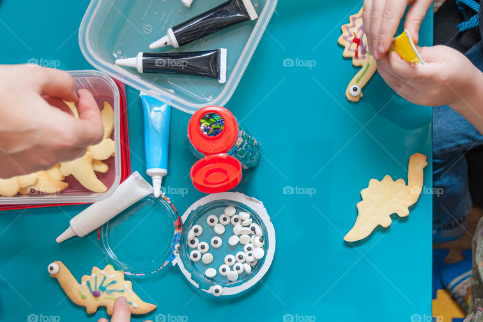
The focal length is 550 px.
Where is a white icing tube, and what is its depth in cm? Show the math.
Pixel: (108, 207)
Opposite edges: (57, 241), (147, 182)
Size in the image = sqrt((147 - 57)^2 + (241 - 182)^2) = 108 px
Physical size ≈ 11.0 cm
Distance from the camera = focal length * physical size / size in the image = 550 * 11.0 / 108 = 56.0 cm
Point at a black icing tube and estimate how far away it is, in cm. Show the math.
Pixel: (181, 63)
Opposite edges: (115, 62), (226, 64)
Size in the image = sqrt((226 - 115)^2 + (64 - 62)^2) = 111 px
Physical size ≈ 11.3 cm
Distance from the camera = focal length * physical size / size in the image = 550 * 11.3 / 111 = 56.0 cm
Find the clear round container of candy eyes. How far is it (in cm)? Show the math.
Pixel: (225, 243)
Opposite edges: (210, 292), (241, 193)
Size in the image = sqrt((241 - 210)^2 + (292 - 193)^2) = 104 px
Physical size ≈ 10.6 cm
Distance from the camera = focal length * physical size / size in the image = 550 * 10.6 / 104 = 56.1 cm
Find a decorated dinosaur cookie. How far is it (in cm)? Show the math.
Pixel: (98, 289)
Opposite edges: (48, 272), (156, 306)
Size in the image = sqrt((156 - 48)^2 + (306 - 272)^2) = 113 px
Physical size ≈ 11.5 cm
Distance from the camera = focal length * physical size / size in the image = 550 * 11.5 / 113 = 56.0 cm
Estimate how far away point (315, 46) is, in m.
0.582
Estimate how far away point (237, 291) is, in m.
0.560
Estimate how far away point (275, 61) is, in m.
0.583
